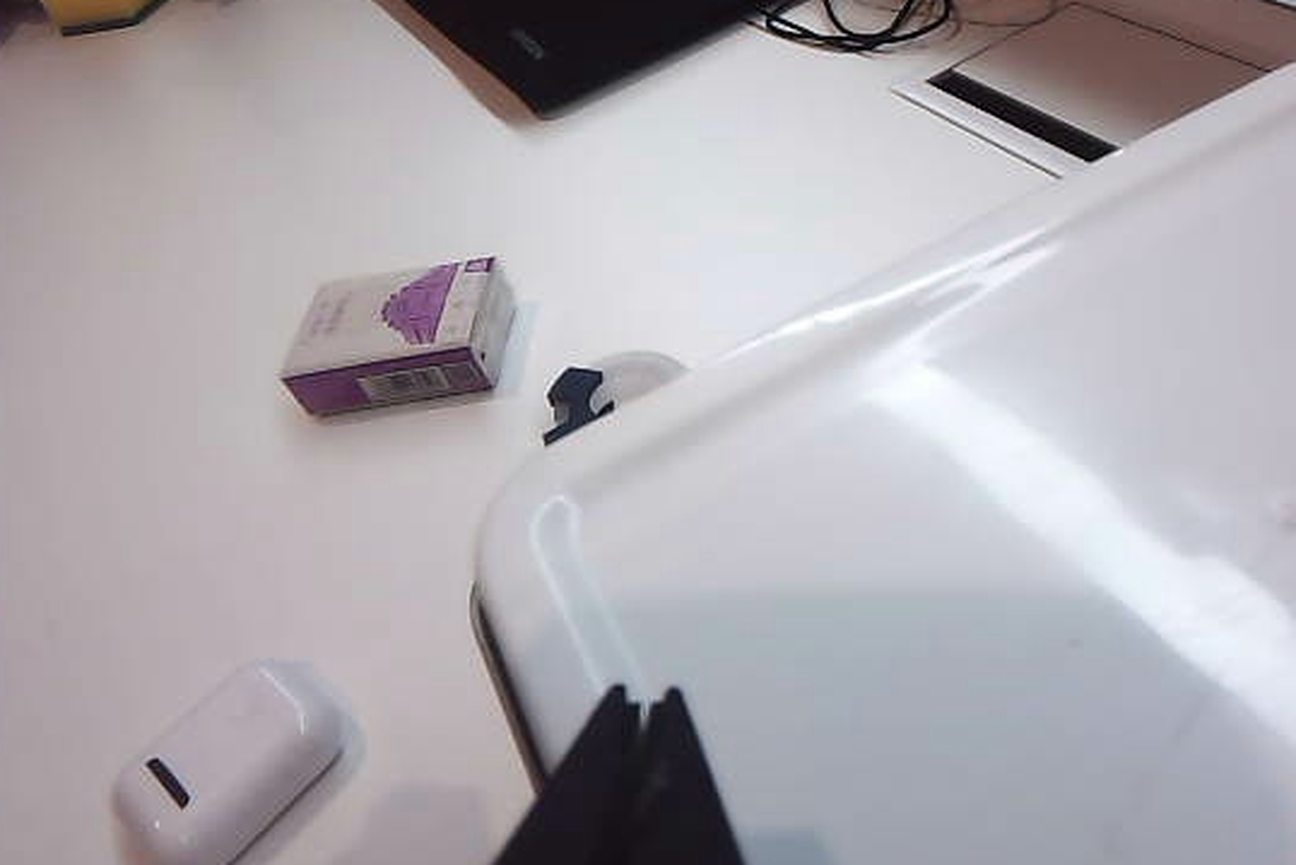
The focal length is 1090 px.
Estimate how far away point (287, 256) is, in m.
0.522
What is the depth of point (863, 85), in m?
0.531
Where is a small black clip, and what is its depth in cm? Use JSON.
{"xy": [567, 393], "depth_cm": 37.7}
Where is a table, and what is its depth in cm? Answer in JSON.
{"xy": [186, 456], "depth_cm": 42.5}
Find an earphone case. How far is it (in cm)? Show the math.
Position in the image: (230, 769)
Opposite edges: (187, 714), (277, 815)
Apparent size = √((277 - 187)² + (815 - 714)²) = 135 px
Actual size ≈ 3.8 cm
Distance from the camera = focal length × actual size / apparent size = 1090 × 3.8 / 135 = 30.7 cm
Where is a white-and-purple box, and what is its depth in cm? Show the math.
Position in the image: (398, 336)
Opposite edges: (286, 356), (512, 320)
Apparent size = √((512 - 286)² + (356 - 320)²) = 229 px
Actual size ≈ 8.4 cm
Distance from the camera = focal length × actual size / apparent size = 1090 × 8.4 / 229 = 40.0 cm
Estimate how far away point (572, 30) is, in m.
0.598
